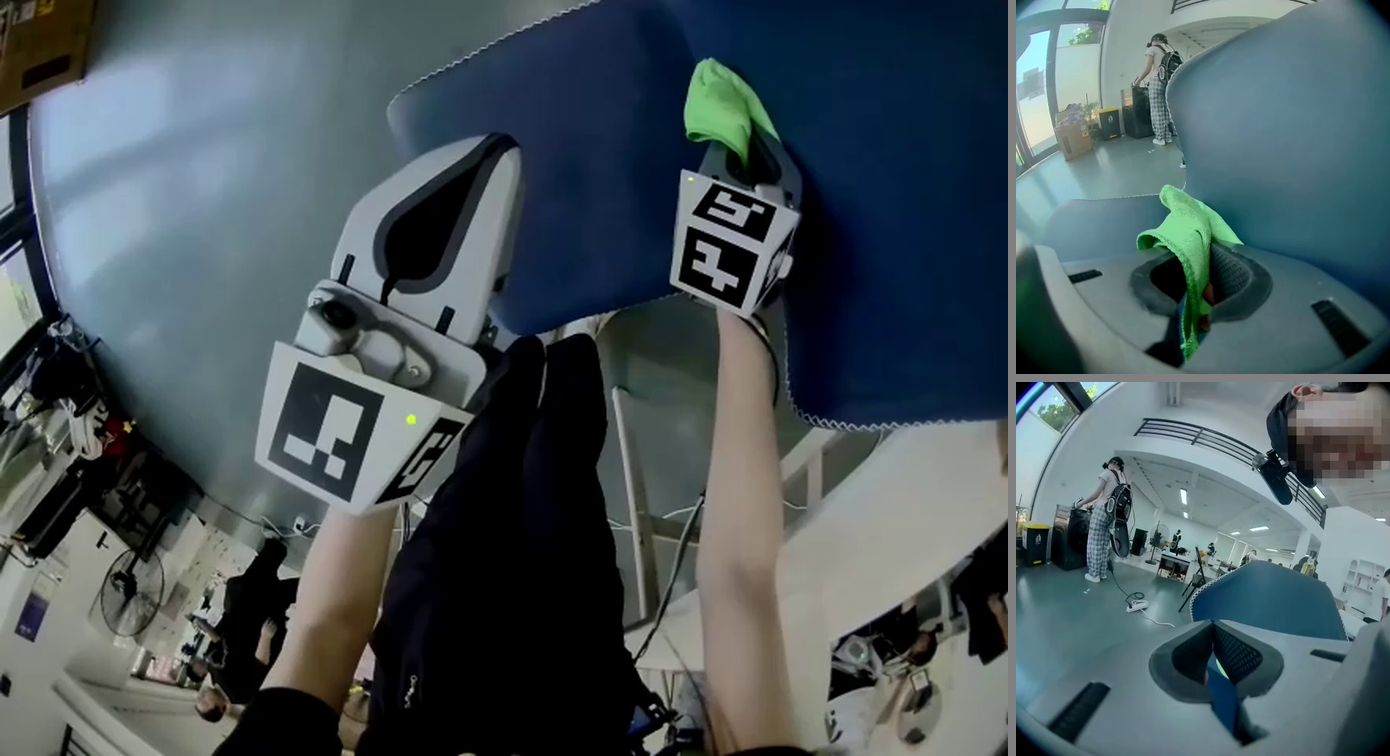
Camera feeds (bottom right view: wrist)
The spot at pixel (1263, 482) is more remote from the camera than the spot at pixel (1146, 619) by 86 cm.
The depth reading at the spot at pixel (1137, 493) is 324 cm.
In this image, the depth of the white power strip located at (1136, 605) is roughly 104 cm.
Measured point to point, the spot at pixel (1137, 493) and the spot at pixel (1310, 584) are 494 cm apart.
